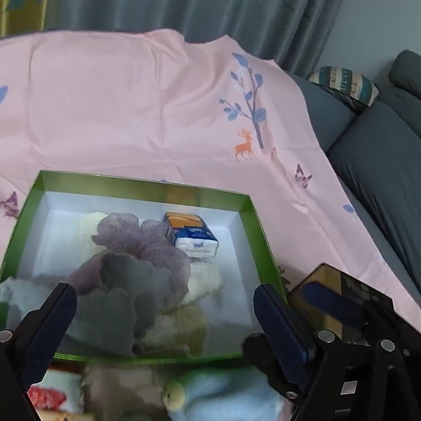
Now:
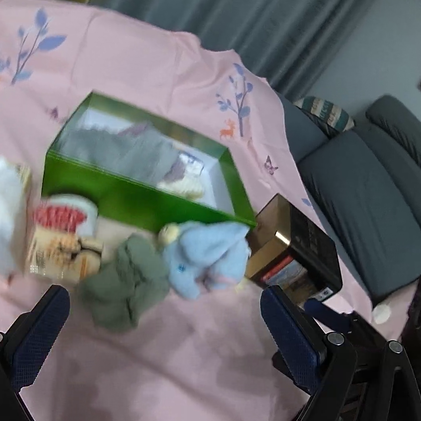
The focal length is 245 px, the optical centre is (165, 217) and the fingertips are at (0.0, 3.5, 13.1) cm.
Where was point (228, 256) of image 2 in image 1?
out of view
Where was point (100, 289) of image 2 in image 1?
out of view
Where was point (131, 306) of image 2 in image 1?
out of view
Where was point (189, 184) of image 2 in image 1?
[200, 286]
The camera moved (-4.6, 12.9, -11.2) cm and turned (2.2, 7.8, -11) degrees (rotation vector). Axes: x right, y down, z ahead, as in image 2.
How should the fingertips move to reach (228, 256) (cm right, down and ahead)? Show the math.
Match in image 1: out of view, so can't triangulate
Depth by eye ~ 22.9 cm
Right of the camera ~ 6.0 cm
Down from the camera ~ 3.8 cm
From the fingertips = (right, down, depth) - fingertips = (6.0, 3.8, 22.9) - (0.0, 3.5, 13.1) = (6.0, 0.3, 9.8) cm
Would the fingertips close on that exact spot? no
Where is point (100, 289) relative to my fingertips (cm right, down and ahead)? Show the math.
Match in image 1: out of view, so can't triangulate
Depth by eye ~ 19.8 cm
Right of the camera ~ -5.6 cm
Down from the camera ~ 6.1 cm
From the fingertips = (right, down, depth) - fingertips = (-5.6, 6.1, 19.8) - (0.0, 3.5, 13.1) = (-5.6, 2.6, 6.7) cm
Would the fingertips close on that exact spot? no
